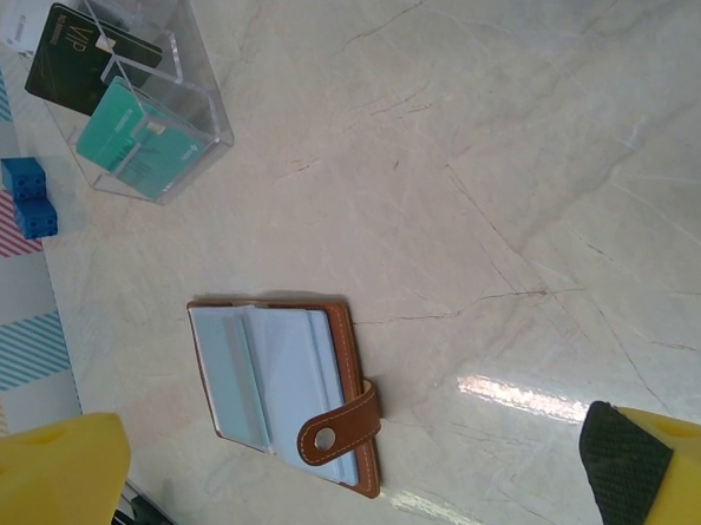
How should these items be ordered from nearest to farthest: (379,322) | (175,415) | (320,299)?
1. (379,322)
2. (320,299)
3. (175,415)

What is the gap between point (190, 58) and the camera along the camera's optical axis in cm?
26.5

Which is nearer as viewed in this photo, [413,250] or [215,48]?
[413,250]

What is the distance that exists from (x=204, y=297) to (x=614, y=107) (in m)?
0.272

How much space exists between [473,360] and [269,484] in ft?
0.679

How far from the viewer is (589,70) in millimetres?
137

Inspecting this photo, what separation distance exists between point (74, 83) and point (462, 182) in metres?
0.249

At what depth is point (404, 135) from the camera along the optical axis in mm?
186

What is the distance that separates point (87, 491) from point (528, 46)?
0.164 meters

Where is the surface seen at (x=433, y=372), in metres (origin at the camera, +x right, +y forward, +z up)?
(0.036, 0.202, -0.048)

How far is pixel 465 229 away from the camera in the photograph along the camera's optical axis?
176 mm

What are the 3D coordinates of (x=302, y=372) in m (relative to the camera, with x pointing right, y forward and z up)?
(-0.026, 0.248, -0.059)

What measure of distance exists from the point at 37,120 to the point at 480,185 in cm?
51.9

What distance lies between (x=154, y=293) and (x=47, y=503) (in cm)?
33.5

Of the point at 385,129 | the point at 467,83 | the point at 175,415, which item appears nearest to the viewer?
the point at 467,83

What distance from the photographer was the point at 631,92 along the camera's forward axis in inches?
5.15

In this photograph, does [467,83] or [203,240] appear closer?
[467,83]

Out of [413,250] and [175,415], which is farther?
[175,415]

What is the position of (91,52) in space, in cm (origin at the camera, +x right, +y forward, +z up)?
(-14.5, 25.7, 11.8)

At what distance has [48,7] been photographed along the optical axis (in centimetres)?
25.2

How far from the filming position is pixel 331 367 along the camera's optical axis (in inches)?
9.17

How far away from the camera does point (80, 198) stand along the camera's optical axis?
17.87 inches

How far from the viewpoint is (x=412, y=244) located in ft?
0.639
